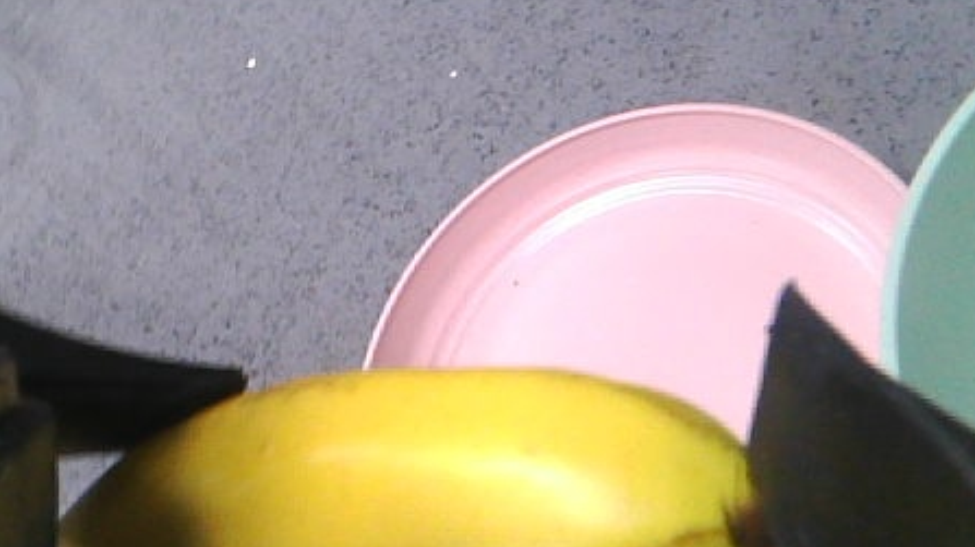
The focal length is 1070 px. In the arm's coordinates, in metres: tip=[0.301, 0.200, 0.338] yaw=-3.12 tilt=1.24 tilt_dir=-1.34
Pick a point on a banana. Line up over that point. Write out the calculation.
Banana: at (537, 484)
Going straight down, the gripper lands: below the picture
Error right in the picture ~ -0.009 m
Error up in the picture ~ 0.018 m
Picture right, in the arm's axes = (cos(yaw), sin(yaw)) = (cos(-3.12), sin(-3.12)) = (-1.000, -0.022)
Picture up, in the arm's axes = (-sin(yaw), cos(yaw)) = (0.022, -1.000)
Move = error right * picture right + error up * picture up = -0.009 * (-1.000, -0.022) + 0.018 * (0.022, -1.000) = (0.009, -0.018) m
Target = tip + move = (0.301, 0.200) + (0.009, -0.018) = (0.310, 0.182) m
Length of the move = sqrt(0.009**2 + (-0.018)**2) = 0.02012 m
Lined up before the move (within 0.02 m)? 0.02012 >= 0.02, so no
